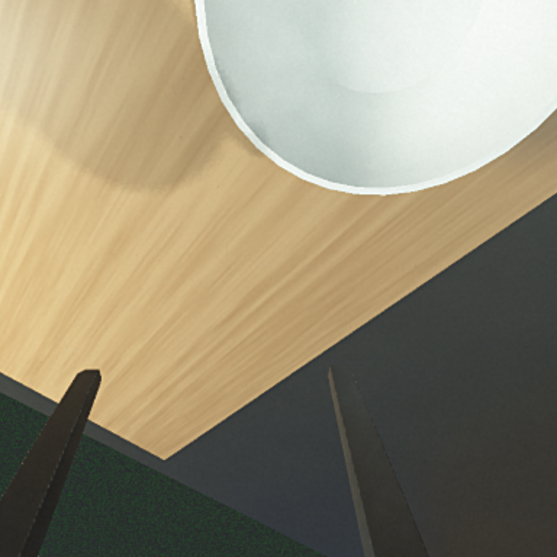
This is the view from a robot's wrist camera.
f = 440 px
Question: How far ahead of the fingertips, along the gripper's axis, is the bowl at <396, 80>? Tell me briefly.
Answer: Approx. 11.4 centimeters.

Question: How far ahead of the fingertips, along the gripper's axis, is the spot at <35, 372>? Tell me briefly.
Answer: Approx. 19.1 centimeters.

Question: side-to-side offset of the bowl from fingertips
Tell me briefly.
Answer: Should be 7.1 centimeters right.

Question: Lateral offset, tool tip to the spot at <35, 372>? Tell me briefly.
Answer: My estimate is 17.7 centimeters left.

